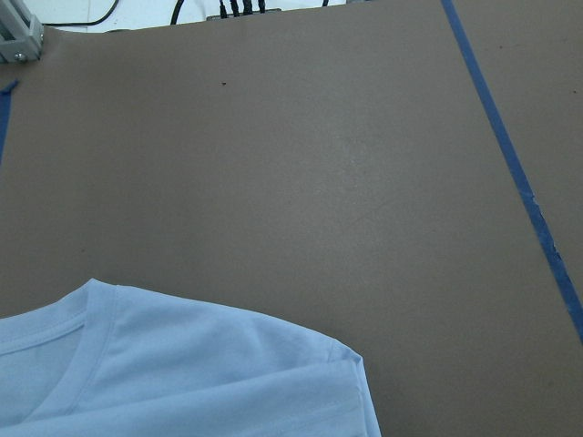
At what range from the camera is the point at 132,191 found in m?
0.320

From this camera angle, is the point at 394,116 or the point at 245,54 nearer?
the point at 394,116

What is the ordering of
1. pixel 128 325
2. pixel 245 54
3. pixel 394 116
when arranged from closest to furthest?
pixel 128 325 → pixel 394 116 → pixel 245 54

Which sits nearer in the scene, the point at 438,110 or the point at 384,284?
the point at 384,284

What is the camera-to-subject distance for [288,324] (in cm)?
27.4

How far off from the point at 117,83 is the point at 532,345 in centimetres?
37.7

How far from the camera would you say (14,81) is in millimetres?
366

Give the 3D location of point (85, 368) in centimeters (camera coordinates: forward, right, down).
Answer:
(26.6, -13.1, 9.6)

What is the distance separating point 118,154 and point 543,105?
34.9 cm

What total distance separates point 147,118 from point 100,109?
42 millimetres

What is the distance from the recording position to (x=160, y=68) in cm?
37.2

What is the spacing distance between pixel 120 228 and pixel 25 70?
0.188 m

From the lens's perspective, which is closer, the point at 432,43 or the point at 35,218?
the point at 35,218

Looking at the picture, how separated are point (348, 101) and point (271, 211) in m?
0.120

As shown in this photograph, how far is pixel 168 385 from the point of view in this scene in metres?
0.261

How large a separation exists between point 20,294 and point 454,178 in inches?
12.66

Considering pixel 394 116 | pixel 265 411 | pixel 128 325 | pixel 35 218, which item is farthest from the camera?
pixel 394 116

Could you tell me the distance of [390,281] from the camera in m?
0.288

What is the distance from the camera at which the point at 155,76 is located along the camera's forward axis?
36.8cm

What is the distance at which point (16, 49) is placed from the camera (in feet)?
1.174

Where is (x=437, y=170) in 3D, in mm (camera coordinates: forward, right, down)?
(324, 112, -36)

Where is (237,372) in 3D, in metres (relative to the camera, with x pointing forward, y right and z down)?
(0.264, -0.035, 0.098)

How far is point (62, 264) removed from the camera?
29.6cm
